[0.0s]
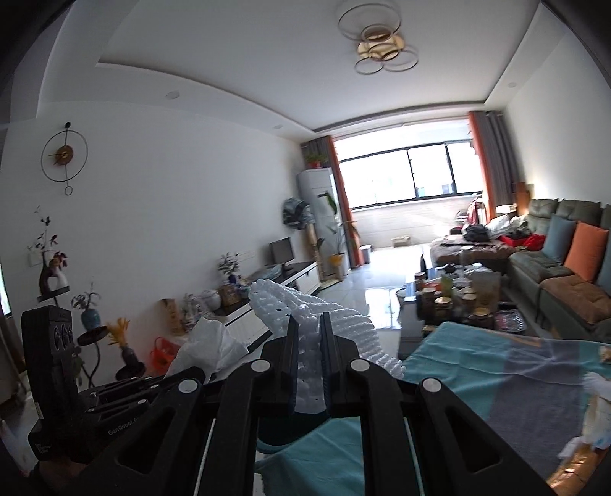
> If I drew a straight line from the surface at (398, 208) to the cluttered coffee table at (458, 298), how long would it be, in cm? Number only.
430
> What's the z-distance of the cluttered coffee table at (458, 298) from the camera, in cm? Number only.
95
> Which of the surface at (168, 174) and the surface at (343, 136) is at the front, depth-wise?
surface at (168, 174)
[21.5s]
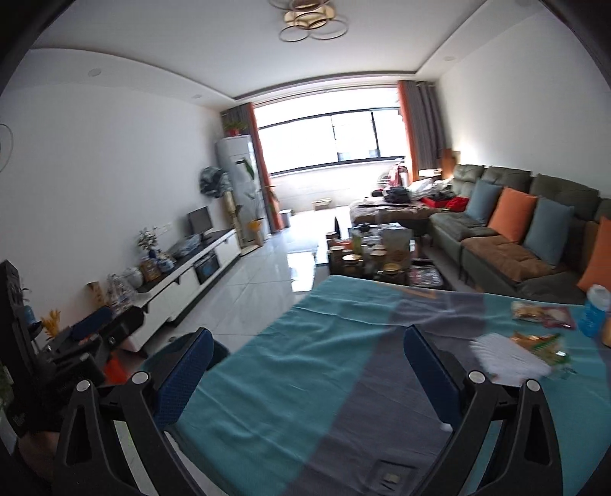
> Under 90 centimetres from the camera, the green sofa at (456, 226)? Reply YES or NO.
NO.
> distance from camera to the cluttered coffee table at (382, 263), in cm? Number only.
107
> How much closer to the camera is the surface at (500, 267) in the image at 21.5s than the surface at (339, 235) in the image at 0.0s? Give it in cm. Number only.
264
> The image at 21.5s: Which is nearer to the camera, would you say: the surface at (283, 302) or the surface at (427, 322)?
surface at (427, 322)
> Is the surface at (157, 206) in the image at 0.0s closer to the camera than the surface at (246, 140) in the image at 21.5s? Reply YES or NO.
YES.
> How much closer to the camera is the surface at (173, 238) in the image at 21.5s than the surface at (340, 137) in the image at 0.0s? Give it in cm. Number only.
146
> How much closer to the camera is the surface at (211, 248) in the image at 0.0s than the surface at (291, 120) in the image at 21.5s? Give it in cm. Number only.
243
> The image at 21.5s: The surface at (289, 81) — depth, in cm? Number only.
272
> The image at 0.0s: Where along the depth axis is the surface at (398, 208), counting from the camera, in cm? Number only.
481
